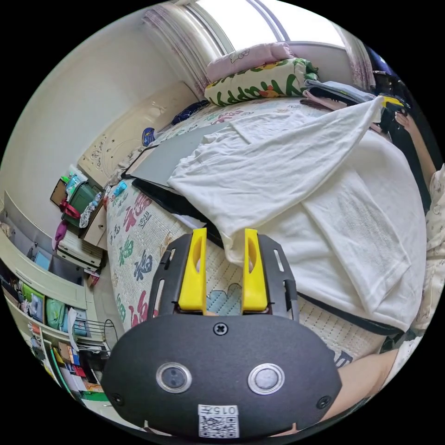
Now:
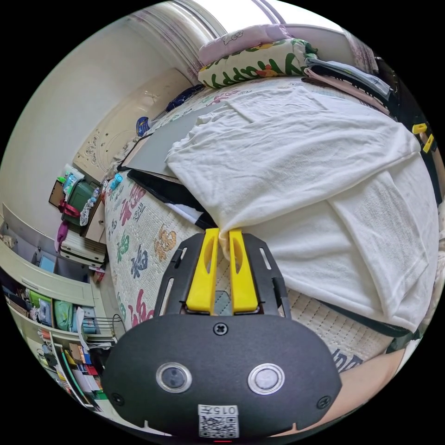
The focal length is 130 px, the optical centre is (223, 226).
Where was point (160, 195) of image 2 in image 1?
[166, 206]
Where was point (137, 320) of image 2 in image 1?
[137, 320]
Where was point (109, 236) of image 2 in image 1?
[111, 240]
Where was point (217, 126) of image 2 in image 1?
[221, 147]
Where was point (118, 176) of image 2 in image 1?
[123, 184]
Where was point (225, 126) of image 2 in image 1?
[228, 148]
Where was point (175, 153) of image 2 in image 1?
[183, 169]
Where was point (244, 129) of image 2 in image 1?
[245, 150]
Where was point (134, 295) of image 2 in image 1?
[136, 296]
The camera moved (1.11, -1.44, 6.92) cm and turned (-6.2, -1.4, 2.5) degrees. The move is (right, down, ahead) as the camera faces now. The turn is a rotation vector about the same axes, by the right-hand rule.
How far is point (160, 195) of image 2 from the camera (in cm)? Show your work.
Match in image 1: (166, 206)
Lens distortion: too large to triangulate
Depth ≈ 56.3 cm
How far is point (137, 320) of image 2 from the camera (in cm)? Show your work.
Match in image 1: (137, 320)
Lens distortion: too large to triangulate
Depth ≈ 37.6 cm
